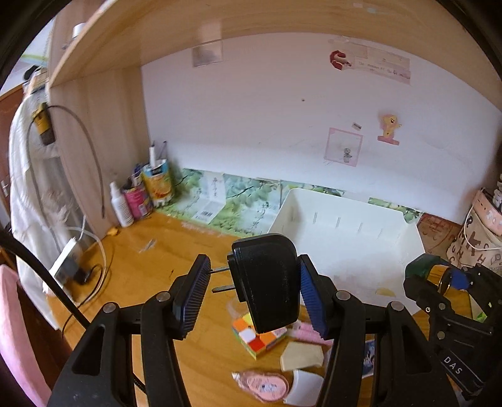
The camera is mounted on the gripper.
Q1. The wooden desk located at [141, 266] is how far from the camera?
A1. Approx. 36.4 cm.

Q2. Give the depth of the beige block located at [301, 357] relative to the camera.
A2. Approx. 20.0 cm.

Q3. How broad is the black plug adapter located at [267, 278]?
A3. Approx. 3.8 cm.

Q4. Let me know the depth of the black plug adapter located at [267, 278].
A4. Approx. 10.0 cm.

